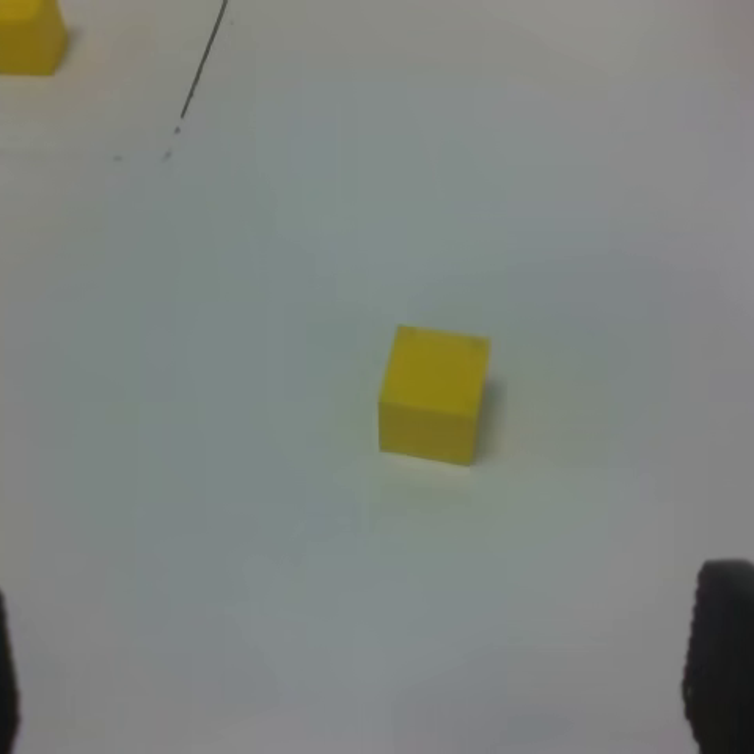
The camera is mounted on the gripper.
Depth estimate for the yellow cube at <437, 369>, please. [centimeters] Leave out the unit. 39.6
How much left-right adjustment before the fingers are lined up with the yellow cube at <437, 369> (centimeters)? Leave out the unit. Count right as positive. 5.9
